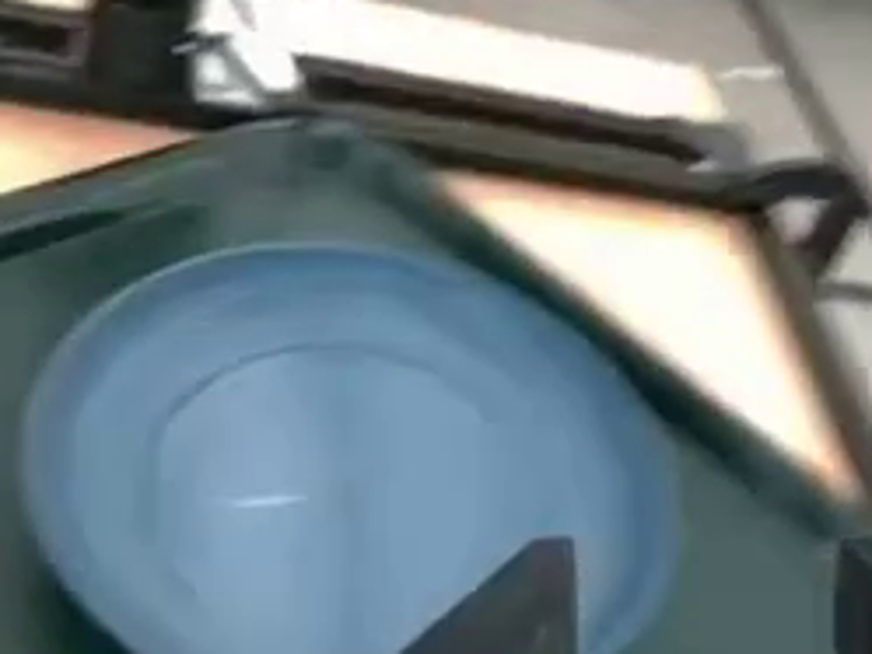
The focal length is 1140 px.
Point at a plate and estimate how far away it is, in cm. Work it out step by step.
Position in the image: (348, 501)
Opposite edges: (30, 522), (656, 424)
Size in pixels = √((656 - 30)² + (522 - 424)²) = 634 px
True size ≈ 25.4 cm
Distance = focal length · true size / size in pixels = 1140 · 25.4 / 634 = 45.7 cm
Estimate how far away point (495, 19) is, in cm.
263.6
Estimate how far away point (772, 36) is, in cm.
304.4
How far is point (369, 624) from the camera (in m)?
0.410
